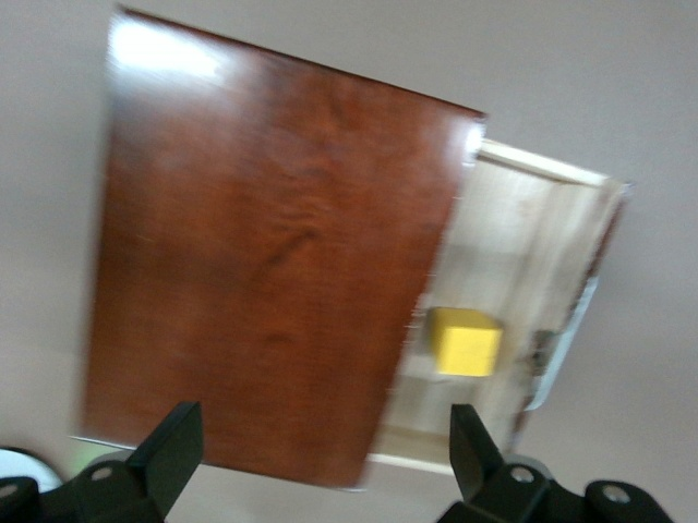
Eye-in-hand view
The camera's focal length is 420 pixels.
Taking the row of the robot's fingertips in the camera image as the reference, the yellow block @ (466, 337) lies above it.
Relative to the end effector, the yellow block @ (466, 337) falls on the right.
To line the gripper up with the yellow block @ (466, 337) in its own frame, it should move 4.8 in right and 1.1 in down.
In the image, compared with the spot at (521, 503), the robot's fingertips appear higher.
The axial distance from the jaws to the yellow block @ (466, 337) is 9.7 in.
